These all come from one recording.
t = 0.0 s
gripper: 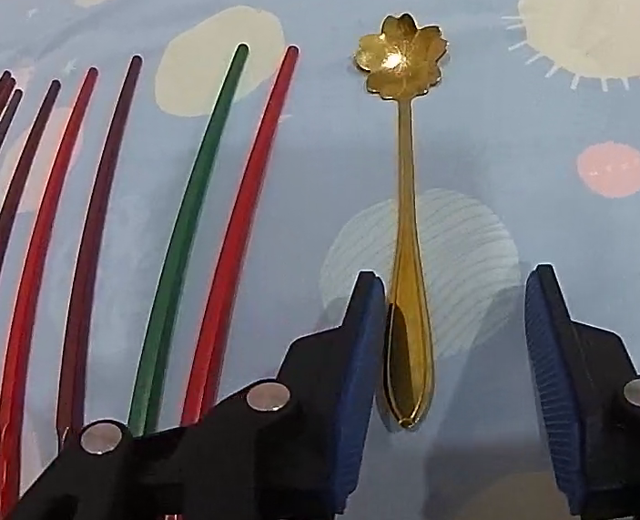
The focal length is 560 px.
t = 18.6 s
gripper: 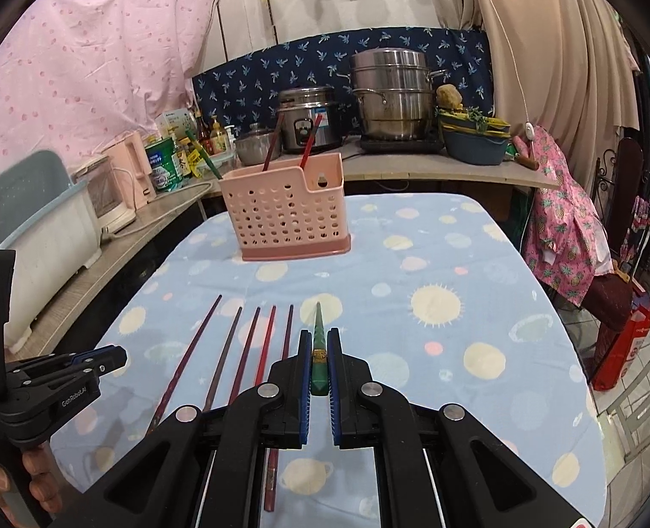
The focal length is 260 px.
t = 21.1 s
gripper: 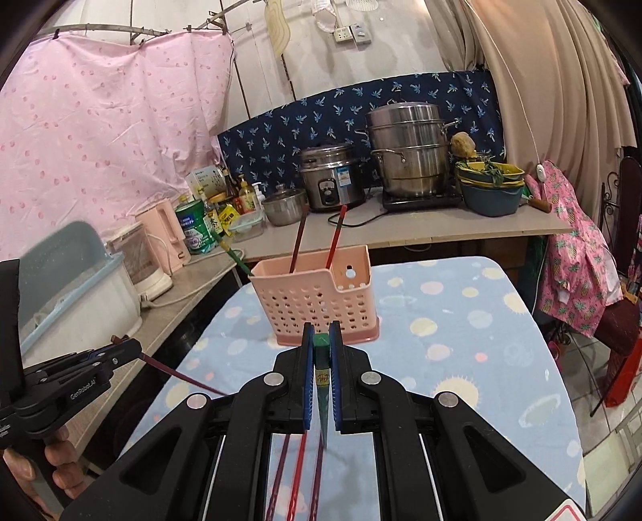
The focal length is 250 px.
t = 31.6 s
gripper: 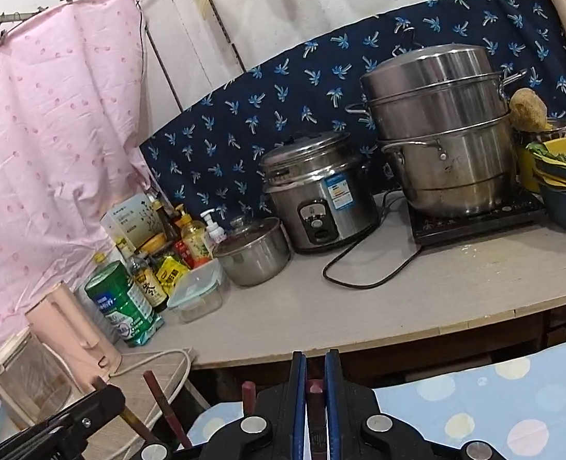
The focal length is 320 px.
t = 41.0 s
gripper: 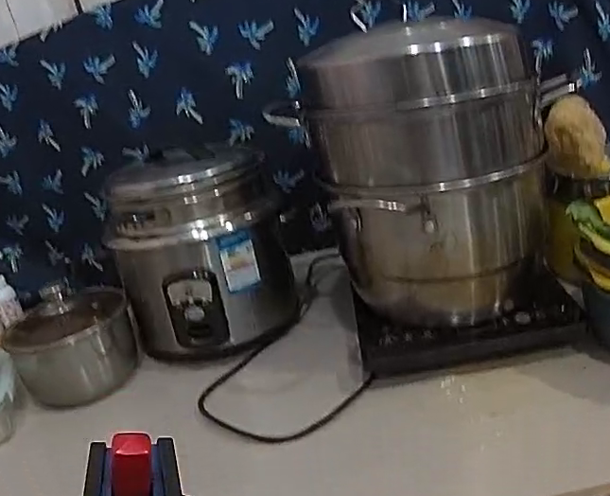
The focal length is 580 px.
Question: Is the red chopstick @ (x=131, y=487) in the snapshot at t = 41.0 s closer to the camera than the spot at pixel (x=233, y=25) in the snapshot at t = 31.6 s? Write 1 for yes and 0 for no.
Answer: 1

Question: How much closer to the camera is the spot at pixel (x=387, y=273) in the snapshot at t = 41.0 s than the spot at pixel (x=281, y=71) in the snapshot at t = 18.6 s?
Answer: 31.2 centimeters

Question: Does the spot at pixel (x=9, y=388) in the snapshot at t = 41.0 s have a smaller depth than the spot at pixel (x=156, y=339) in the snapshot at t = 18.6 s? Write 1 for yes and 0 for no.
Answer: 0

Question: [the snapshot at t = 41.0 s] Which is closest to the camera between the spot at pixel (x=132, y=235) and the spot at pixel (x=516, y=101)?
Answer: the spot at pixel (x=516, y=101)

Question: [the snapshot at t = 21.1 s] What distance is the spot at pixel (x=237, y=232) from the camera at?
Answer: 90.9 centimeters

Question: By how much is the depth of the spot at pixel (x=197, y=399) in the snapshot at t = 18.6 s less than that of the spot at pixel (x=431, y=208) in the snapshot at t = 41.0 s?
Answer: 36.5 centimeters

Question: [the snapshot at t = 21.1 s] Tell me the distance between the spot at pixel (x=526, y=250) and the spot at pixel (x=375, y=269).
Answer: 58.3 centimeters

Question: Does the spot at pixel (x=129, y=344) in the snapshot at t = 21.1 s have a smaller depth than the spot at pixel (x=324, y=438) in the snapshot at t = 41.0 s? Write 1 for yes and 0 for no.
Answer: 1

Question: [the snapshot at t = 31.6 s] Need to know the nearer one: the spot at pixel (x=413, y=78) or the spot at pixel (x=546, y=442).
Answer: the spot at pixel (x=546, y=442)

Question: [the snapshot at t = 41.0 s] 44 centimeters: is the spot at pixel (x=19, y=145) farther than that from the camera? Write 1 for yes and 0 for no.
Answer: 1

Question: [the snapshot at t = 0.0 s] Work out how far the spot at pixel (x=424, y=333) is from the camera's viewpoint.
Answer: 12.8 centimeters

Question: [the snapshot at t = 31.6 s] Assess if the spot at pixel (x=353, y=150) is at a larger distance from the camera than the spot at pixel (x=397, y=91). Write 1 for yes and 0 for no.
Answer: 1

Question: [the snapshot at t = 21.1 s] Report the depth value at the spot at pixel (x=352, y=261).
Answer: 39.6 centimeters

